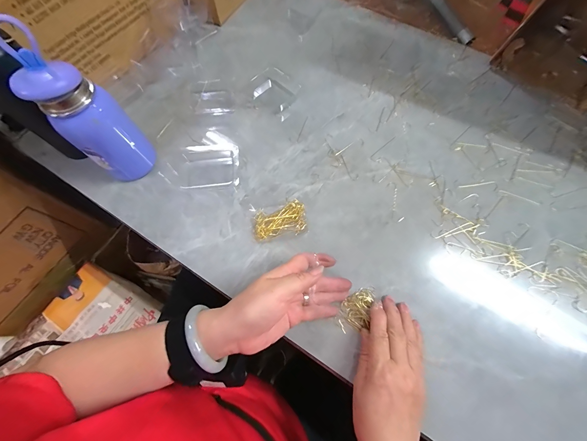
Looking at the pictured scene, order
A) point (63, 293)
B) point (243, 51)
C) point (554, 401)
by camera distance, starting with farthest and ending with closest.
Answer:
point (63, 293) → point (243, 51) → point (554, 401)

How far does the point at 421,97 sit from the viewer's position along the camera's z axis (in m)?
0.455

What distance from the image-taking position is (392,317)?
307 millimetres

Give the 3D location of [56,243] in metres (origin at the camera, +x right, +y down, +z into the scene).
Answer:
(-0.539, 0.051, 0.603)

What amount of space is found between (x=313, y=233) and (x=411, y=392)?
0.204m

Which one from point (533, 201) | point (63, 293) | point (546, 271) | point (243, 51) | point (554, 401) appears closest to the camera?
point (554, 401)

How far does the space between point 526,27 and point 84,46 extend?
2.697 feet

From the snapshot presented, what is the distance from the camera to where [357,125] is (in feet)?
1.433

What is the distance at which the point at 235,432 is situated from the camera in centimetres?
27.7

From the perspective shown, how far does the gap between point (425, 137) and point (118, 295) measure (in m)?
0.720

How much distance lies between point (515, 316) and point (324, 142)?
13.54 inches

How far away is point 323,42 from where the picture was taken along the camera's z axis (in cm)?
51.6

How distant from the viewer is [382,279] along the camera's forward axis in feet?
1.132

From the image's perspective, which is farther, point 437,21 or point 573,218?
point 437,21

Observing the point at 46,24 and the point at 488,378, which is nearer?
the point at 488,378

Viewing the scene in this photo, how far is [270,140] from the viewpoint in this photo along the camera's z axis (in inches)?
16.96

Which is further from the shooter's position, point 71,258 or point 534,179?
point 71,258

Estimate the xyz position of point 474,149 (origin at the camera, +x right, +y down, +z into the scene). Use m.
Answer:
(0.283, -0.112, 0.414)

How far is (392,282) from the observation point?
1.128ft

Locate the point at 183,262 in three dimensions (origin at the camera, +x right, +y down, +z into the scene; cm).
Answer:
(-14.8, 5.7, 35.8)

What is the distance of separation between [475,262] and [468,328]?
0.085 metres

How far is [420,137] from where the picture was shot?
425 millimetres

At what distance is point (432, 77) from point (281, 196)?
352 mm
